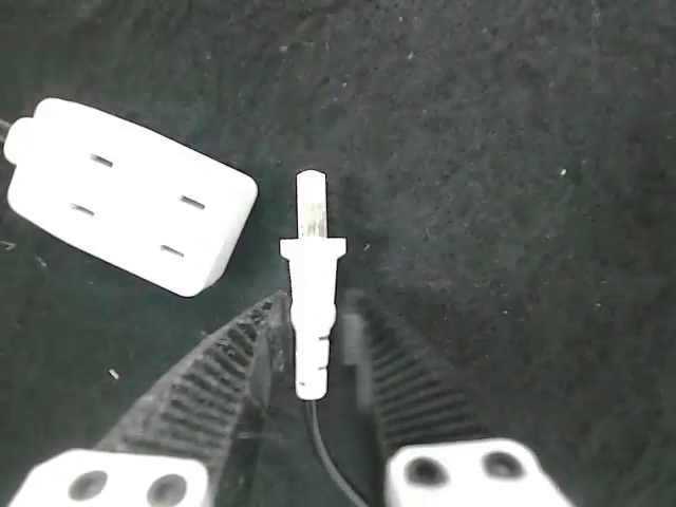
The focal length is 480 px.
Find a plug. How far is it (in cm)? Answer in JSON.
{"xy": [308, 306], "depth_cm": 11.4}
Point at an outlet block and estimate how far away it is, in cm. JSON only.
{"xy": [132, 194], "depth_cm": 10.6}
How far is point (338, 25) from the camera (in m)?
0.118
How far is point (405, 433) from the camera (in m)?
0.084
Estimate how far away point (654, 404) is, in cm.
13.2
